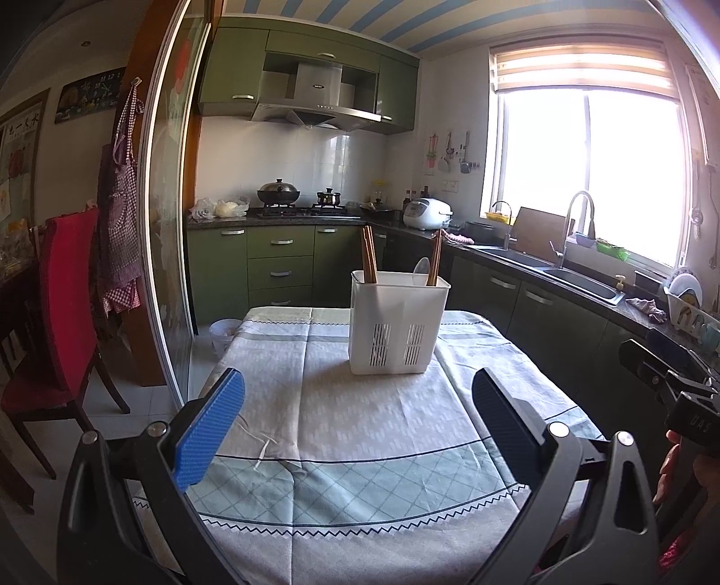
Q: Of the spot at (458,172) and the spot at (464,261), which lies nearer to the camera?
[A] the spot at (458,172) [B] the spot at (464,261)
A: B
Q: So how far away from us is the spot at (496,409) in this picture?
[A] 9 cm [B] 6 cm [C] 12 cm [D] 4 cm
A: A
Q: Find which of the spot at (216,202) and the spot at (398,490) lies farther from the camera.
[A] the spot at (398,490) [B] the spot at (216,202)
A: B
Q: Kindly provide the distance between the spot at (398,490) and the spot at (381,148).
[A] 272 cm [B] 54 cm [C] 93 cm [D] 159 cm
A: A
Q: Find the distance between the spot at (174,271) and the camera.
[A] 189 cm [B] 123 cm [C] 80 cm [D] 291 cm
A: B
Q: what depth is the spot at (381,148) at
[A] 2537 cm [B] 529 cm [C] 242 cm [D] 1159 cm
A: C
Q: Next, the distance between the spot at (496,409) and the spot at (174,271).
[A] 153 cm [B] 734 cm [C] 70 cm [D] 335 cm
A: A
Q: Any idea how far the spot at (458,172) is from the spot at (464,261)?
[A] 486 cm [B] 221 cm [C] 101 cm [D] 46 cm
A: C
